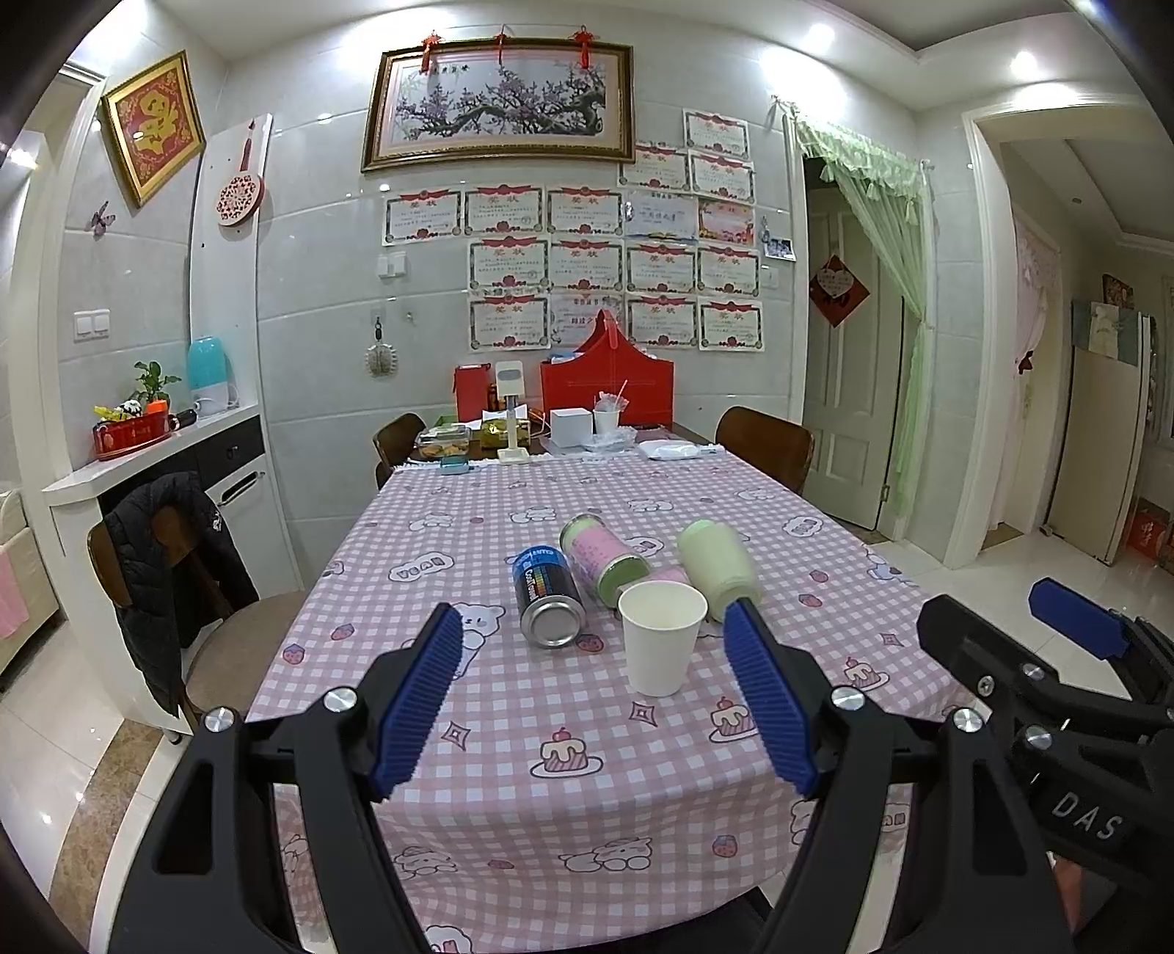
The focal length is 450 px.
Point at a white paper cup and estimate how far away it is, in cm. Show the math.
Pixel: (662, 614)
Edge pixels: (625, 642), (697, 633)
Size in pixels = √((697 − 625)² + (642 − 633)²) = 73 px
Real size ≈ 5.9 cm
Depth = focal length × real size ÷ size in pixels = 450 × 5.9 ÷ 73 = 36.4 cm
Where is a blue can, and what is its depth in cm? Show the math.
Pixel: (552, 610)
Edge pixels: (519, 605), (575, 587)
Size in pixels = √((575 − 519)² + (605 − 587)²) = 59 px
Real size ≈ 5.9 cm
Depth = focal length × real size ÷ size in pixels = 450 × 5.9 ÷ 59 = 45.0 cm
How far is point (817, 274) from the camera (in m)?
2.193
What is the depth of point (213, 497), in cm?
103.3
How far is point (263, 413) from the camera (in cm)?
136.1
